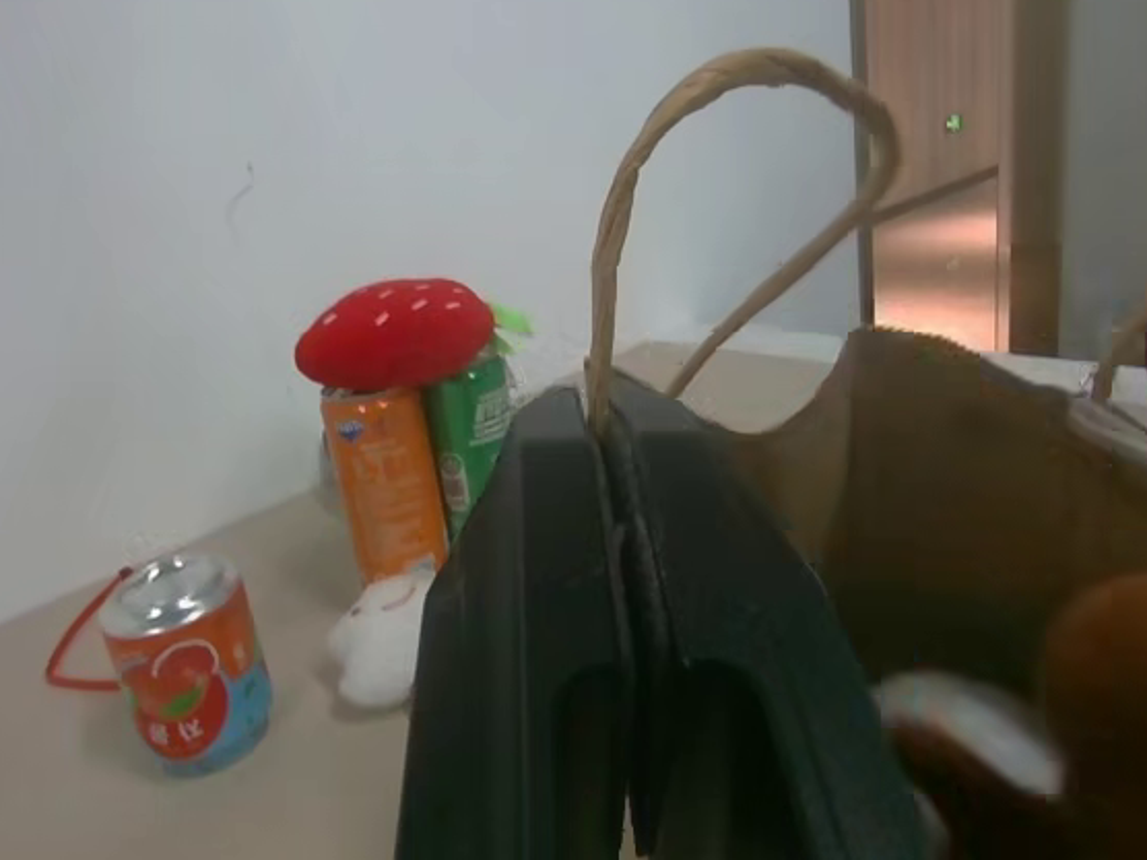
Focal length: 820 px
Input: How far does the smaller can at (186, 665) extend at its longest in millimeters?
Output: 106 millimetres
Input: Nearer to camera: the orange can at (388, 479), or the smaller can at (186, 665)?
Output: the smaller can
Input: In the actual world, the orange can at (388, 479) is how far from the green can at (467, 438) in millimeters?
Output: 55 millimetres
